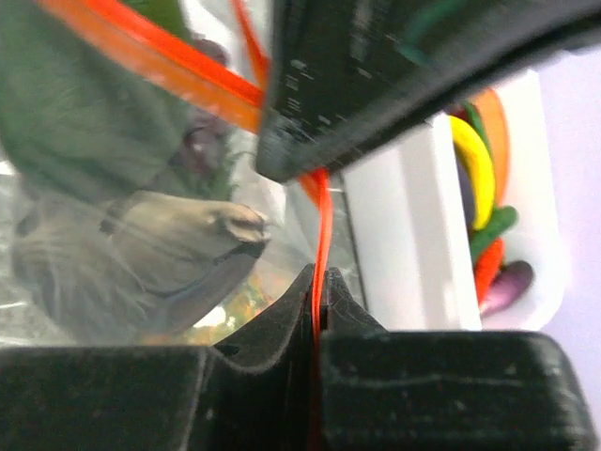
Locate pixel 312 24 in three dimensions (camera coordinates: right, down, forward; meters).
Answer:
(0.003, -0.046, 0.094)

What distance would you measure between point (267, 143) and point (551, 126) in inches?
23.43

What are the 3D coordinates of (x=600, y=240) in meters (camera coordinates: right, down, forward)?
(0.407, 0.020, 0.516)

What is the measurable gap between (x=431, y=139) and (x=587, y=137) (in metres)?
0.350

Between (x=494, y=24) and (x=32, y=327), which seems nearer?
(x=494, y=24)

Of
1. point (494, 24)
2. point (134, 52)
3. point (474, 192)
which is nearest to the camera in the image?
point (494, 24)

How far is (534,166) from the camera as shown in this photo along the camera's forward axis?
546 millimetres

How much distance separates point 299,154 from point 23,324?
23.3 cm

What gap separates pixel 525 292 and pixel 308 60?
56.1cm

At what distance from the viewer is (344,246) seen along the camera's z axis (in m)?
0.454

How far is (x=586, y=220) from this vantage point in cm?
52.8

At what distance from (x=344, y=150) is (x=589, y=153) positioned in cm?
57.6

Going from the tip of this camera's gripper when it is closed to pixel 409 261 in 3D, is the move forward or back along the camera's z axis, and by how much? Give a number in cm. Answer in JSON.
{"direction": "forward", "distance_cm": 24.9}

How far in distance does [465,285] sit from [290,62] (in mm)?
295

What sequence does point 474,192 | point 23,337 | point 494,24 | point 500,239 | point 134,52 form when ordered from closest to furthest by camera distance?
1. point 494,24
2. point 134,52
3. point 23,337
4. point 474,192
5. point 500,239

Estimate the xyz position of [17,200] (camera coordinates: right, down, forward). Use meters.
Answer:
(-0.166, -0.015, 0.254)

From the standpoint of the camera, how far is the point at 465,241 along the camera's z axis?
0.341 meters

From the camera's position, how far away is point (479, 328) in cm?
34.6

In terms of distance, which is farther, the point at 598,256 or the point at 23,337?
the point at 598,256

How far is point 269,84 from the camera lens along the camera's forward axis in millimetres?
104

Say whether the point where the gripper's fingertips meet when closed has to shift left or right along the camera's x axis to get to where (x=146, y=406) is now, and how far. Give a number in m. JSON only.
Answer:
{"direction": "left", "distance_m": 0.020}

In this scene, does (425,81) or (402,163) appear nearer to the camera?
(425,81)

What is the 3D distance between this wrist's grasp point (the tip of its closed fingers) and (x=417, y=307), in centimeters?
28.5

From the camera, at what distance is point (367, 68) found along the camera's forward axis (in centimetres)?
8.9

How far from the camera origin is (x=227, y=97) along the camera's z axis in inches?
4.78

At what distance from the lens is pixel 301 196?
1.349 ft

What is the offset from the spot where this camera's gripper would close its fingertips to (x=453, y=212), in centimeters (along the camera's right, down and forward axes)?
(12.1, -2.9, 18.5)
